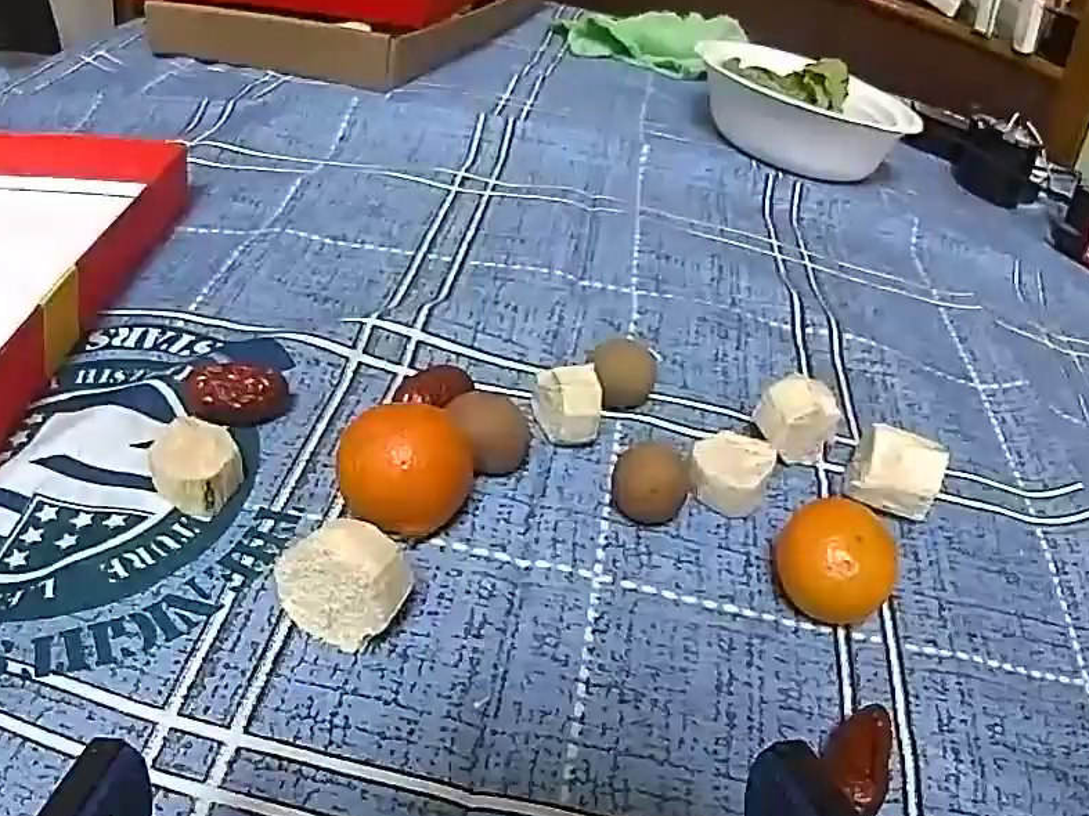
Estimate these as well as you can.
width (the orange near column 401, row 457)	34 mm.
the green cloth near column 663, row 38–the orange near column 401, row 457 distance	561 mm.
